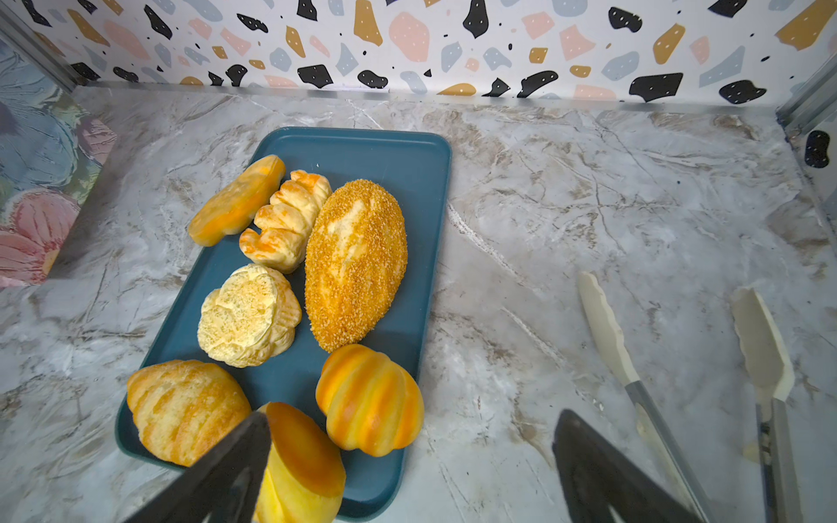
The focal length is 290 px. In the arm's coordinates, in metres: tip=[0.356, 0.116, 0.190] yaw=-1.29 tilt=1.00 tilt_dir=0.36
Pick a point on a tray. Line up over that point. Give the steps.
Tray: at (405, 160)
Where the gripper would land: (435, 435)
Offset right in the picture ≈ -0.024 m
Offset up in the picture ≈ 0.289 m
Picture right, in the arm's axes = (cos(yaw), sin(yaw)) = (cos(-1.29), sin(-1.29)) = (0.277, -0.961)
Picture up, in the arm's axes = (-sin(yaw), cos(yaw)) = (0.961, 0.277)
Move = offset right × picture right + offset up × picture up = -0.024 × (0.277, -0.961) + 0.289 × (0.961, 0.277) = (0.271, 0.103) m
Target = tip + move = (0.356, 0.116) + (0.271, 0.103) = (0.627, 0.219) m
Length of the move = √(0.271² + 0.103²) = 0.290 m
Already lined up (within 0.02 m)? 0.290 ≥ 0.02, so no
